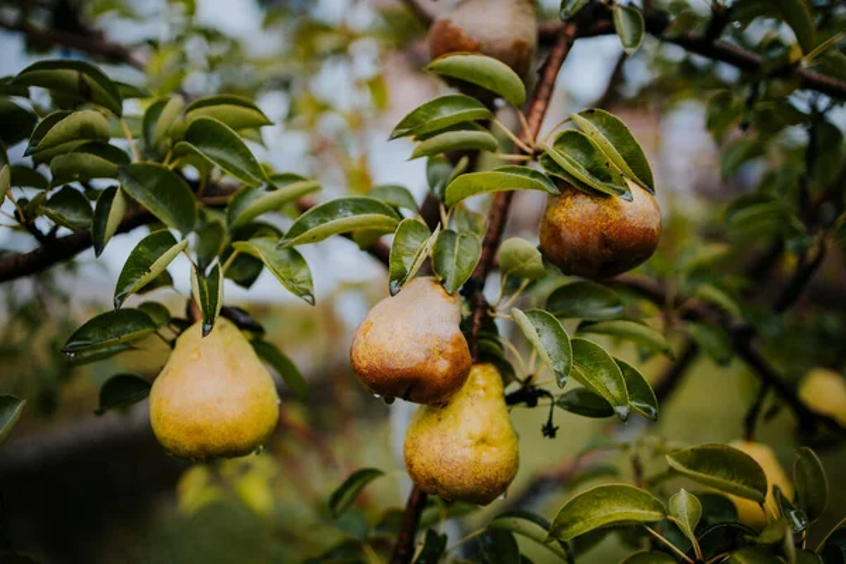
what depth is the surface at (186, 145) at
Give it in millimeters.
The range from the camera to the surface at (186, 145) is 492 millimetres.
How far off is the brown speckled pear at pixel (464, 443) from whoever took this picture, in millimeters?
The scene depth at the brown speckled pear at pixel (464, 443) is 435 millimetres.
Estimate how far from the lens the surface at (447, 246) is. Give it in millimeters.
In camera coordinates, the surface at (447, 246) has a depth of 452 millimetres.
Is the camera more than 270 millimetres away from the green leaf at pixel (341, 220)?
yes
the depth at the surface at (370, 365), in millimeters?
Relative to the camera, the surface at (370, 365) sits at a depth of 422 millimetres.
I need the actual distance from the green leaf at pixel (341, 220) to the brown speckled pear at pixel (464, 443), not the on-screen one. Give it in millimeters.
The 3D distance between the green leaf at pixel (341, 220) and the brown speckled pear at pixel (464, 443) comes to 143 millimetres.
